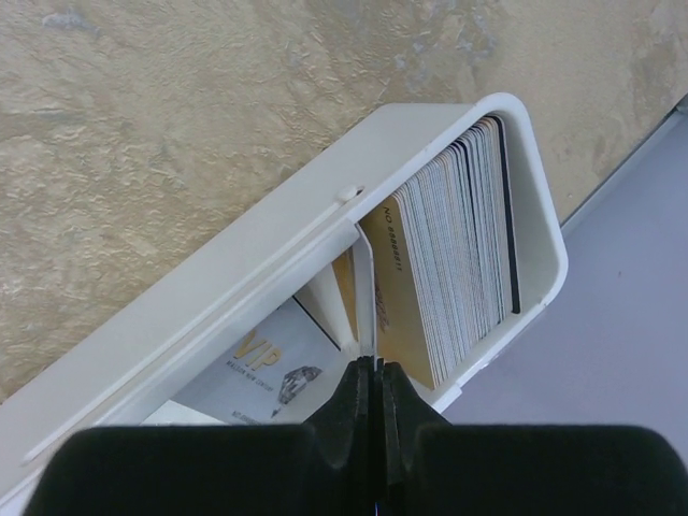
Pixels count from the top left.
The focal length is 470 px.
**Question:** Is the spot at (x=479, y=403) further back in the scene than the spot at (x=461, y=298)? Reply YES or NO.
**Answer:** YES

**Question:** Would you say the spot at (x=370, y=96) is behind the spot at (x=5, y=38), depth-wise, from the camera's view? Reply YES or NO.
**Answer:** YES

**Question:** Estimate depth: the spot at (x=406, y=299). (Unit: inches)
**Answer:** 6.5 inches

